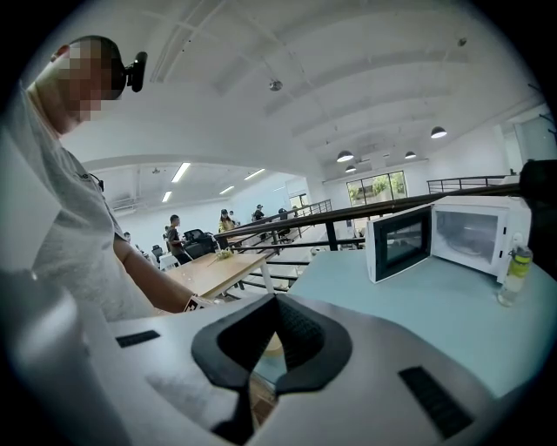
| larger camera distance point <345, 217> or point <294, 120> | point <294, 120> |
| larger camera distance point <364, 127> or point <194, 139> | point <364, 127> |
| larger camera distance point <316, 222> or point <318, 139> | point <318, 139> |
